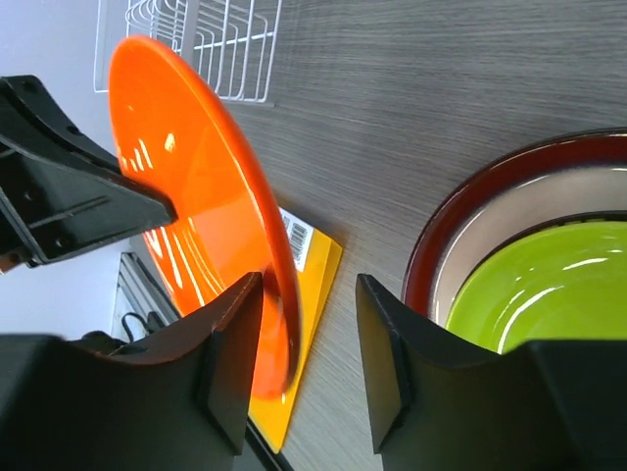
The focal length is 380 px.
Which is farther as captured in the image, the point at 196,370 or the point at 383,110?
the point at 383,110

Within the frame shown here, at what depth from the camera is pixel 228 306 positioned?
0.105 meters

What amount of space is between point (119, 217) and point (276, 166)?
208 millimetres

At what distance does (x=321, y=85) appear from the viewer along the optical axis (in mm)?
345

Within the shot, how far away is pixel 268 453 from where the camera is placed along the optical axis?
1.318 feet

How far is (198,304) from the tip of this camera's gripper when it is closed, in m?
0.094

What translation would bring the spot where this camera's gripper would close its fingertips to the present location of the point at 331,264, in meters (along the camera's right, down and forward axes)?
(0.017, 0.006, 0.170)

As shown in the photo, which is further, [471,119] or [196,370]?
[471,119]

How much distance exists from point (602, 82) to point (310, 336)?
0.883ft

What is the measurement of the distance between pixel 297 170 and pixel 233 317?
0.281m

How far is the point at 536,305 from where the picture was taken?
19.2cm

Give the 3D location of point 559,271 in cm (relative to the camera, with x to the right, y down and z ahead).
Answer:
(11.7, 1.7, 18.2)

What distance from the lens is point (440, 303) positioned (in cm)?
24.5

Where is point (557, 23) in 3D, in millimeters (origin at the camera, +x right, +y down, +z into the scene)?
(131, -114, 205)

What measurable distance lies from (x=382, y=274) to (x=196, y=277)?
14.2 cm

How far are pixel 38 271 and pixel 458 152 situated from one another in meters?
0.785

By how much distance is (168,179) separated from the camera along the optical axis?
197 mm

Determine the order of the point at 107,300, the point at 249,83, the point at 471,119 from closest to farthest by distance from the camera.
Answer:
the point at 471,119 → the point at 249,83 → the point at 107,300

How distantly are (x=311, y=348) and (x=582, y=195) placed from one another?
24.7 cm

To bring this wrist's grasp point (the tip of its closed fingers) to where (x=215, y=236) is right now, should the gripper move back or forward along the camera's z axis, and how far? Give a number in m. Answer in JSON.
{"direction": "forward", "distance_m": 0.039}

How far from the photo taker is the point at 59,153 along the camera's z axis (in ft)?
0.651

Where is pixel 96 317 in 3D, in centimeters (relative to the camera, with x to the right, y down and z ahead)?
(-46.9, 17.7, 81.7)

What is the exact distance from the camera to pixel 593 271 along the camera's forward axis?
0.173 meters

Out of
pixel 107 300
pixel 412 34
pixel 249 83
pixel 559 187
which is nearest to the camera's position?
pixel 559 187

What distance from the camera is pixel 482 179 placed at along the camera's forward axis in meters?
0.212

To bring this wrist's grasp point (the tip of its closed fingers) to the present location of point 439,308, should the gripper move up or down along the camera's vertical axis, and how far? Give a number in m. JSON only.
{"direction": "down", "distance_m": 0.029}
